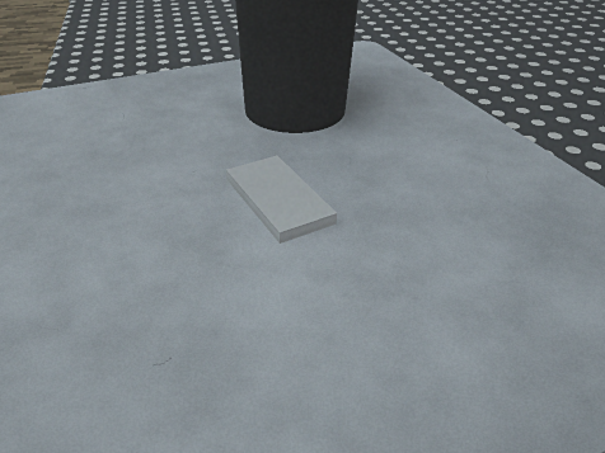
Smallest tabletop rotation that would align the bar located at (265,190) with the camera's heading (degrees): 31
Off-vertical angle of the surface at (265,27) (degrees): 2
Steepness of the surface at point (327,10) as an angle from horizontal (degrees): 88
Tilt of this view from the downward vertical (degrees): 52
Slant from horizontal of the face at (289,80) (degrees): 88
